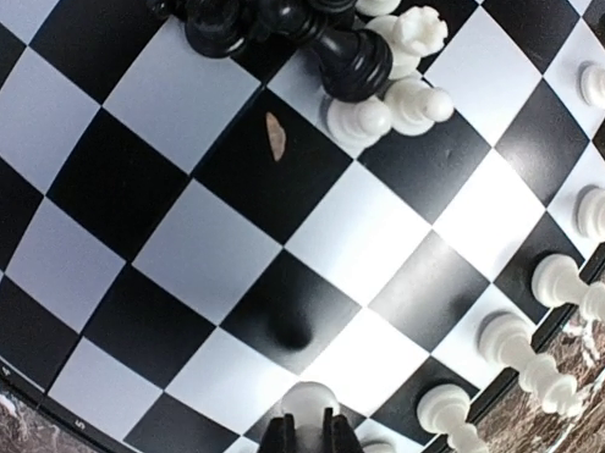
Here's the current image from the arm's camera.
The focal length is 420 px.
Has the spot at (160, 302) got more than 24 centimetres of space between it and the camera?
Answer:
no
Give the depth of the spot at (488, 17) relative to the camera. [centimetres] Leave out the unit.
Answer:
10.9
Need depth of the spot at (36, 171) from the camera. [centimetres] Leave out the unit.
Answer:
10.4
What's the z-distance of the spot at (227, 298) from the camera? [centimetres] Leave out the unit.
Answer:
12.0
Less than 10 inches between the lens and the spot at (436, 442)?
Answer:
yes
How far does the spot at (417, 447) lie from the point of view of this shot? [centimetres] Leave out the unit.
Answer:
14.4
